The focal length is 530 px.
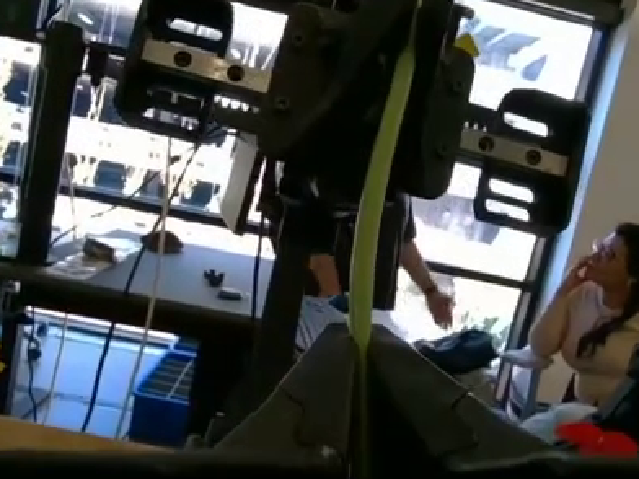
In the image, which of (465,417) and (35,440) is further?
(35,440)

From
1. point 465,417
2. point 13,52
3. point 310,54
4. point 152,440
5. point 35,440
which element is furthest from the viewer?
point 13,52

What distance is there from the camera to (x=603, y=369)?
1.600 meters

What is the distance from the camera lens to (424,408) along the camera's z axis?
6.8 cm

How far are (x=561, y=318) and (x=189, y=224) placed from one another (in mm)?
2106

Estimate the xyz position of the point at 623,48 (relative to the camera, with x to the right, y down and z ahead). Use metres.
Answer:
(1.639, -1.032, 2.885)

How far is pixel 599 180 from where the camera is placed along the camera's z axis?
292.0cm

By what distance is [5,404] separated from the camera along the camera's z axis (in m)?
1.888

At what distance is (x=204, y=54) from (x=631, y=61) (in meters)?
3.299

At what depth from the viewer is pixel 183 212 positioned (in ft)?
10.180

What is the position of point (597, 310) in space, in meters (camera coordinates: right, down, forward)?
(0.866, 0.222, 1.648)

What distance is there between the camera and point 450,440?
0.197 feet

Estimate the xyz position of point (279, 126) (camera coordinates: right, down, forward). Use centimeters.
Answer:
(-1.5, -4.2, 19.9)

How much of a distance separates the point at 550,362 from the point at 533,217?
1748 millimetres

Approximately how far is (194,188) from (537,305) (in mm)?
2189

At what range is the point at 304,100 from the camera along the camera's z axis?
7.70 inches

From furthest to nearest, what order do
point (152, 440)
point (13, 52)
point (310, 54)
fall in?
1. point (13, 52)
2. point (152, 440)
3. point (310, 54)

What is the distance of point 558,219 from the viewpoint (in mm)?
209

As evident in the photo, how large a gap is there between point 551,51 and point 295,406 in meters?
3.539

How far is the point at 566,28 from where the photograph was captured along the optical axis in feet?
10.198

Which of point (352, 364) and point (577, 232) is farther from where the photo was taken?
point (577, 232)

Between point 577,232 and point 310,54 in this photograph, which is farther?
point 577,232

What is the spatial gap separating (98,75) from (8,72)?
8.342 feet
